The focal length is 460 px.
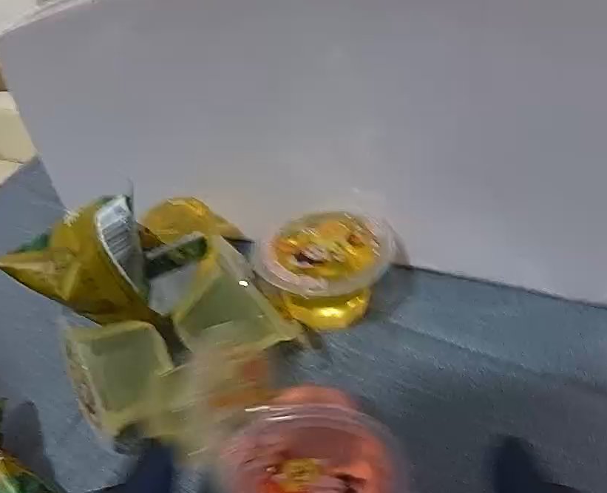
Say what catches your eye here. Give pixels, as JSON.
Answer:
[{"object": "orange jelly cup", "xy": [313, 478]}]

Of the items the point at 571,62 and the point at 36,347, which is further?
the point at 36,347

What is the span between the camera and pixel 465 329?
0.508ft

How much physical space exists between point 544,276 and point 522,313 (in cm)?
1.7

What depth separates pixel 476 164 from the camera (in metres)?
0.14

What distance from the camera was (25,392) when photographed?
0.16 metres

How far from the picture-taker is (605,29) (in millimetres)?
93

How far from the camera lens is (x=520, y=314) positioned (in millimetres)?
156

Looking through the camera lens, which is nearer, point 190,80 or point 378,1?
point 378,1

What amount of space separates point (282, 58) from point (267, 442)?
0.11 m

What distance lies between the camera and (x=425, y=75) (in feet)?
0.41

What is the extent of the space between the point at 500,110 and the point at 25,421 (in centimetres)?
20.2

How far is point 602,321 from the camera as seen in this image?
14.9cm

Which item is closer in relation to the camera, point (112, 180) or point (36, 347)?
point (36, 347)

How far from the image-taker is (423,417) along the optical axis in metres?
0.13

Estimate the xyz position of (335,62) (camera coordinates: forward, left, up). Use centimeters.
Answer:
(13.2, -0.9, 5.7)

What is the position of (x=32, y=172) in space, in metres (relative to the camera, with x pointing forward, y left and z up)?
(0.303, 0.207, 0.064)

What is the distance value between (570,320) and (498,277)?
0.03 metres
